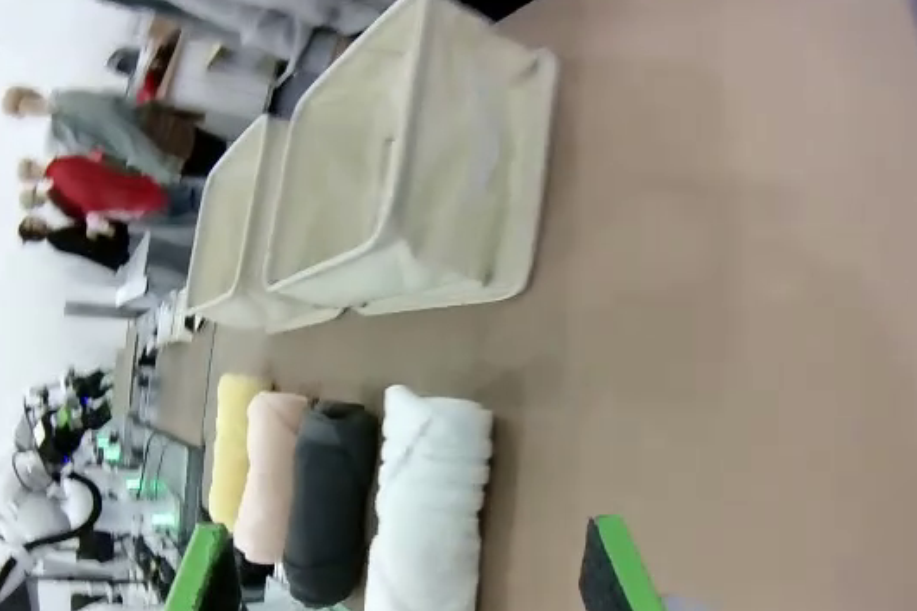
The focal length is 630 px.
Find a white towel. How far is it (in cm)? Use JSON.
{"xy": [425, 551], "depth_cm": 43.4}
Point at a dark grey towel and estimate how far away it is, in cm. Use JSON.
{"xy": [337, 439], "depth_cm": 58.5}
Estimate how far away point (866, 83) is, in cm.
25.2
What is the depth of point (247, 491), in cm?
75.2
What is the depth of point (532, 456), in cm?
44.5
